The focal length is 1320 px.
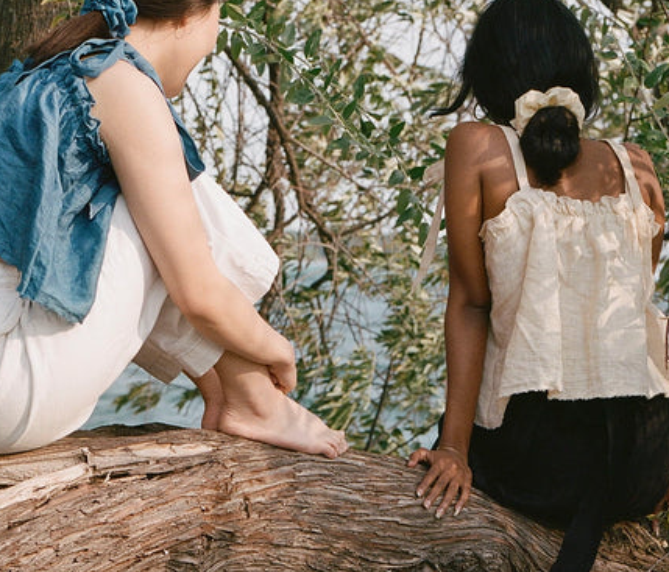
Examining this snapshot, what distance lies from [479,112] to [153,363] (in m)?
1.96

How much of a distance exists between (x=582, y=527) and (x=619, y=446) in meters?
0.18

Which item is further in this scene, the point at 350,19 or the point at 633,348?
the point at 350,19

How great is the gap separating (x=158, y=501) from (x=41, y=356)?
0.34 meters

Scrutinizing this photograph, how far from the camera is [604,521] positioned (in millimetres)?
2600

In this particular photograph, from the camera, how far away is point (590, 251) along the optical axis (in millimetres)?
2603

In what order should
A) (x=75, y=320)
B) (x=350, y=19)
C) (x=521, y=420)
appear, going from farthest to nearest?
(x=350, y=19) > (x=521, y=420) > (x=75, y=320)

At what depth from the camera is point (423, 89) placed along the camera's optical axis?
3.95 metres

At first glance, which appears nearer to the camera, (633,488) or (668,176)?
(633,488)

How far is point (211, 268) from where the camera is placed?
234cm

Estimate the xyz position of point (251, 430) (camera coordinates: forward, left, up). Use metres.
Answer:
(2.58, 0.16, -0.28)

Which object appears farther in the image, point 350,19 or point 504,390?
point 350,19

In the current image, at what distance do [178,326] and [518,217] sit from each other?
691 millimetres

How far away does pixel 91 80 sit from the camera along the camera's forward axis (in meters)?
2.31

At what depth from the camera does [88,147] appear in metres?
2.31

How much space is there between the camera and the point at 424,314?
4138 mm

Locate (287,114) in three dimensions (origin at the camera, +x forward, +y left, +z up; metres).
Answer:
(4.59, 0.16, 0.60)

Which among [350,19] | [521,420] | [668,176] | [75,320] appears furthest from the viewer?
[350,19]

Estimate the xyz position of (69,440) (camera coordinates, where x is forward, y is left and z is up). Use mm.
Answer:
(2468, 493, -287)

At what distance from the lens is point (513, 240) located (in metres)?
2.56

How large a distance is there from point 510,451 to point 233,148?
6.94 feet

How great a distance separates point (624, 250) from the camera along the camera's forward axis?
2.61 metres

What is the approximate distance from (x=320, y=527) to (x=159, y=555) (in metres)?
0.30
